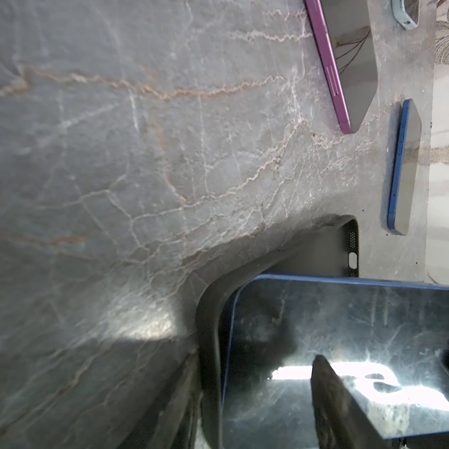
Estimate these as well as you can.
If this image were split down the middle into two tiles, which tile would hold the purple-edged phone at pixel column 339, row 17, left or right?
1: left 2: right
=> 2
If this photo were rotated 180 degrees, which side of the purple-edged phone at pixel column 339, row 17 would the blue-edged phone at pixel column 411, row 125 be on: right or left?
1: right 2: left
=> 2
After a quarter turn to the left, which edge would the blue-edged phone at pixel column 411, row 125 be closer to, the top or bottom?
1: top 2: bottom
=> 1
